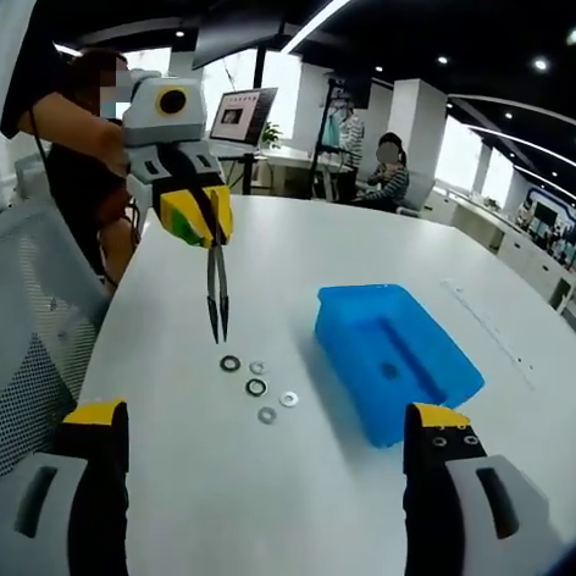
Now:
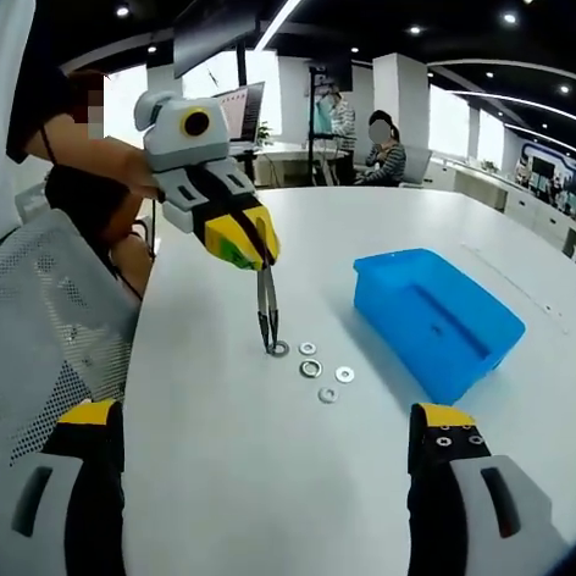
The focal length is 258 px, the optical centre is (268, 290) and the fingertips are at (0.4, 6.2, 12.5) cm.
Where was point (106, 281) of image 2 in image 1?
[82, 268]
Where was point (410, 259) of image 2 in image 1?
[380, 294]
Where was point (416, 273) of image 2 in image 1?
[384, 308]
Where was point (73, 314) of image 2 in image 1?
[49, 293]
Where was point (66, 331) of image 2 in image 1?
[45, 302]
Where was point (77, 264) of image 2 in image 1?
[58, 248]
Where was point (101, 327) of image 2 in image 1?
[74, 309]
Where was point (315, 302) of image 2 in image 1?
[277, 322]
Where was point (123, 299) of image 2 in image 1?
[96, 287]
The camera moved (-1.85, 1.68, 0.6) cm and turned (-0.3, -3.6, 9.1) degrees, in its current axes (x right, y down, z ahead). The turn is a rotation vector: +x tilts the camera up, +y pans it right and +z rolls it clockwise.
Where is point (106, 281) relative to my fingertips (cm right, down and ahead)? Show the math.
Match in image 1: (82, 268)
Lens distortion: too large to triangulate
Depth ≈ 25.3 cm
Right of the camera ≈ -18.5 cm
Down from the camera ≈ -1.1 cm
Offset = (right, down, depth) - fingertips = (-18.5, -1.1, 25.3) - (0.4, 6.2, 12.5) = (-18.9, -7.3, 12.8) cm
Would the fingertips close on that exact spot? no
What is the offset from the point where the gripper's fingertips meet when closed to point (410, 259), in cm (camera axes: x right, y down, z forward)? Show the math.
Match in image 1: (380, 294)
Lens distortion: too large to triangulate
Depth ≈ 27.4 cm
Right of the camera ≈ 17.0 cm
Down from the camera ≈ -3.8 cm
Offset = (right, down, depth) - fingertips = (17.0, -3.8, 27.4) - (0.4, 6.2, 12.5) = (16.6, -10.0, 14.9) cm
Would the fingertips close on that exact spot? no
